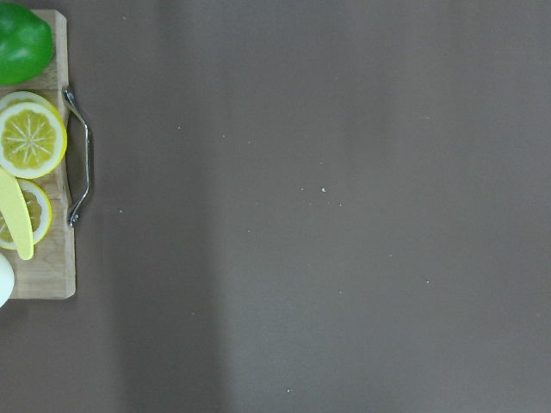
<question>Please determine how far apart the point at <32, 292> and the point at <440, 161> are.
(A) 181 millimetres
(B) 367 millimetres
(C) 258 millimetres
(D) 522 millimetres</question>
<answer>(B) 367 millimetres</answer>
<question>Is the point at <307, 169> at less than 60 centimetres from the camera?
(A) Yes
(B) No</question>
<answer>(A) Yes</answer>
